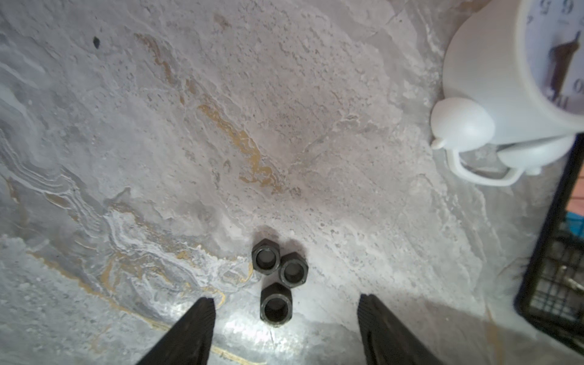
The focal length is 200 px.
Query: If this photo were rotated 90 degrees clockwise, would the nut @ (276, 295) end up below or above the white alarm clock @ (514, 72)?
Result: above
Query: If a detector's box for the nut @ (276, 295) landed squarely on the white alarm clock @ (514, 72), is the box displaced to the left or right of where it belongs?
Result: right
